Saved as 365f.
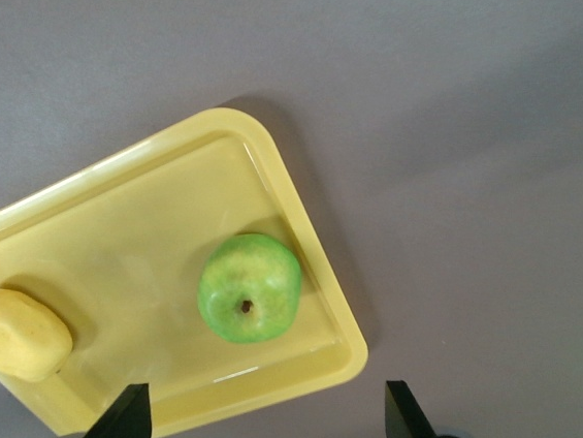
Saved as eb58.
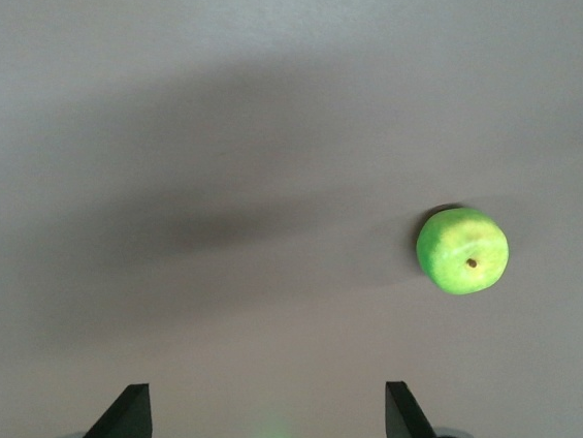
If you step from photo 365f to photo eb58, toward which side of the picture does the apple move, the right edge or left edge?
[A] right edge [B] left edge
[A]
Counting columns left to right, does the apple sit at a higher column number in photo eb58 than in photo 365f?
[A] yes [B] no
[A]
